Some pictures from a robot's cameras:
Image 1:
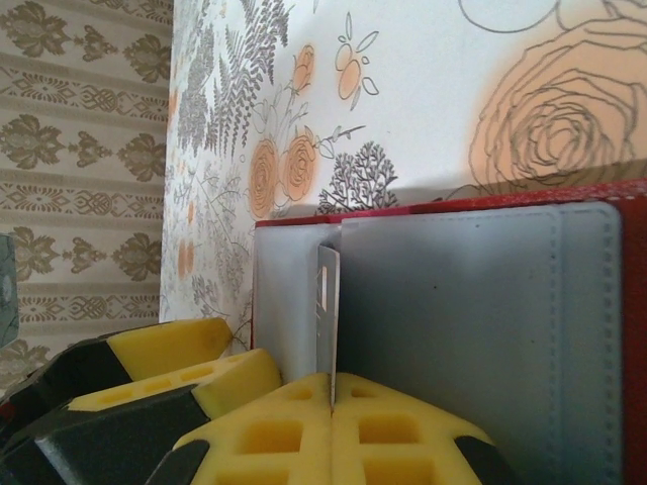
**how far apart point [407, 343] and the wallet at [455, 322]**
1.5cm

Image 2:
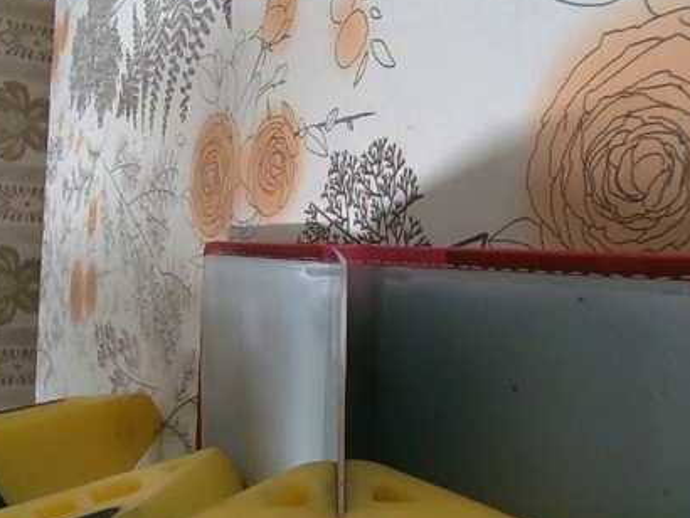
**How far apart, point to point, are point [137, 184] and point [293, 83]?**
14.1cm

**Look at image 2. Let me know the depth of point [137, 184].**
27.9cm

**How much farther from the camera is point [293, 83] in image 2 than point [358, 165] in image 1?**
4.0cm

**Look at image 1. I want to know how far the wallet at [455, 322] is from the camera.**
7.8cm

